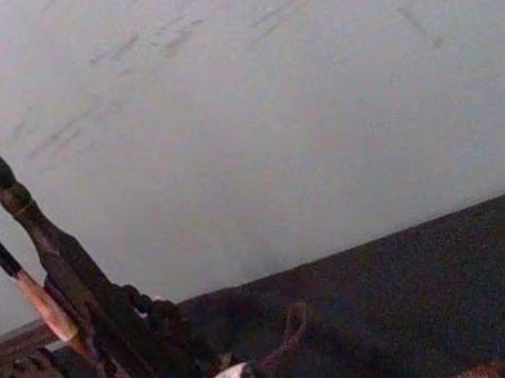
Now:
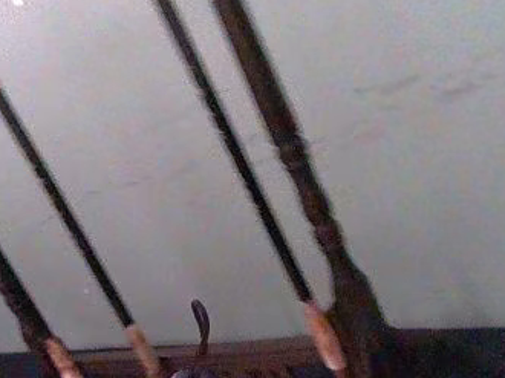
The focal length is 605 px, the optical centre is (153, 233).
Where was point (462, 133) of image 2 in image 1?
[195, 83]
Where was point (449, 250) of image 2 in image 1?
[222, 202]
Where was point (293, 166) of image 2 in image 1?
out of view
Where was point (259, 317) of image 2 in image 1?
hidden
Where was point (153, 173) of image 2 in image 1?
out of view
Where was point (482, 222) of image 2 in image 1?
[241, 167]
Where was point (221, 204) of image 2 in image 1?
hidden
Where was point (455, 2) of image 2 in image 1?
out of view
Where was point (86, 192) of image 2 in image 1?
out of view
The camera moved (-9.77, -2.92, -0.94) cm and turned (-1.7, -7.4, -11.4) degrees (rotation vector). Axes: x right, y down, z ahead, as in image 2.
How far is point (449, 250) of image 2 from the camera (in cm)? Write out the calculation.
Match in image 1: (222, 202)
Lens distortion: small
With the camera's turn undone = (222, 202) rotated by (1.7, 7.4, 11.4) degrees = (309, 206)
Parallax in x = 309 - 449 = -140 px
Pixels from centre = 309 - 153 = 156 px
Depth = (focal length × move right - pixels from centre × move ahead) / parallax = (605 × (-9.77) - 156 × (-0.94)) / (-140) = (-5910.85 - (-146.64)) / (-140) = -5764.21 / (-140) = 41.2 cm
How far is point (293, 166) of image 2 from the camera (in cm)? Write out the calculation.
Match in image 1: out of view, so can't triangulate
Estimated depth ≈ 25.5 cm
